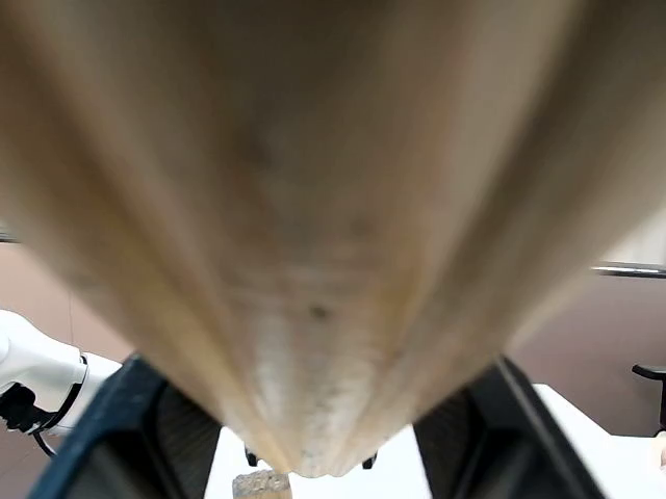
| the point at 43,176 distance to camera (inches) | 3 |
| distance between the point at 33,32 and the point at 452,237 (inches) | 4 |
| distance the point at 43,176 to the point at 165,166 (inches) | 1 |
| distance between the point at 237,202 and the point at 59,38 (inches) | 2 |
